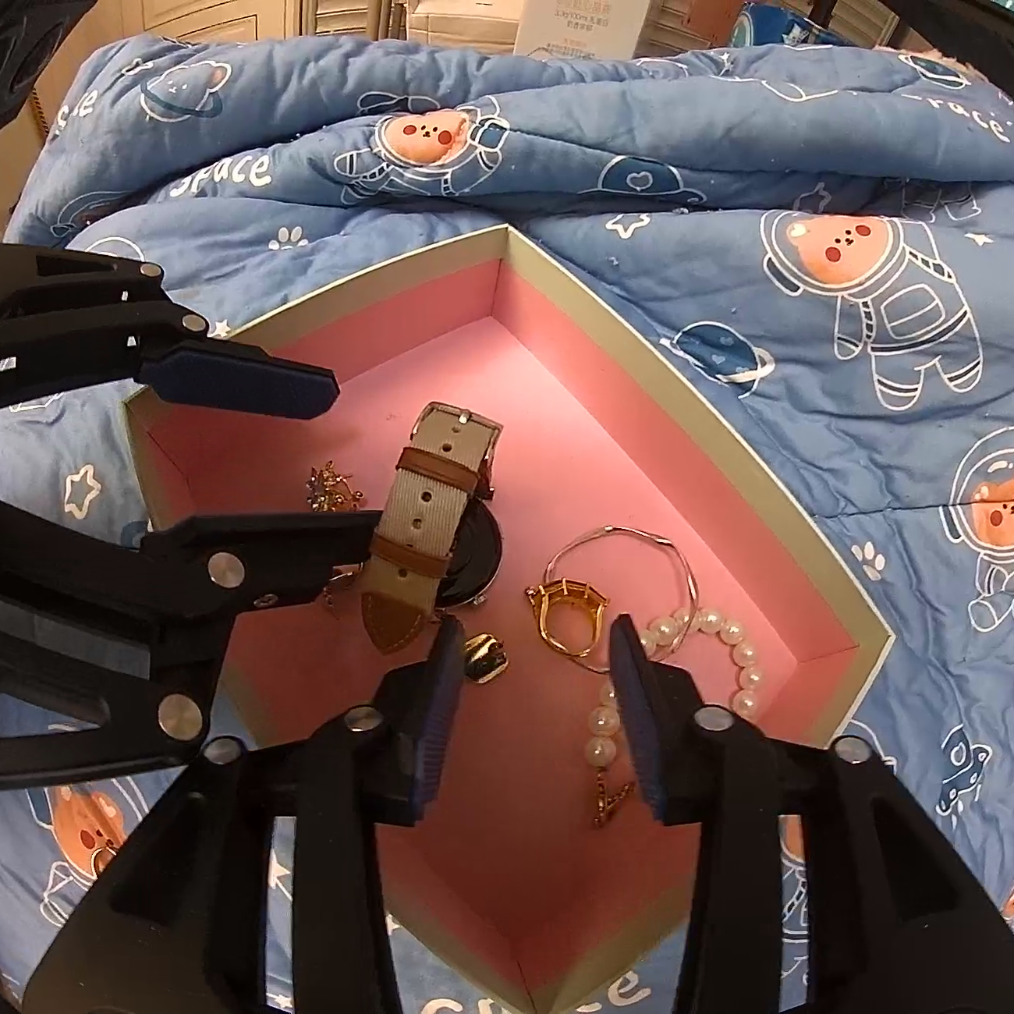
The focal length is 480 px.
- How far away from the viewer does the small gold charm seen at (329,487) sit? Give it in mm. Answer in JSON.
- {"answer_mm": 148}
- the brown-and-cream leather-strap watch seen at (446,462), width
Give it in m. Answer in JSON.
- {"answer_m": 0.017}
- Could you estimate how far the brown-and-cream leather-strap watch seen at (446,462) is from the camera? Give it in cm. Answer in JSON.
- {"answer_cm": 10.1}
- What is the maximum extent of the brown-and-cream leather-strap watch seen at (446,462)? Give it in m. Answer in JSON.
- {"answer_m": 0.058}
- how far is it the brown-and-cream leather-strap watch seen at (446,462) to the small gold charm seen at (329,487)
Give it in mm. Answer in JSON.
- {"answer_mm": 67}
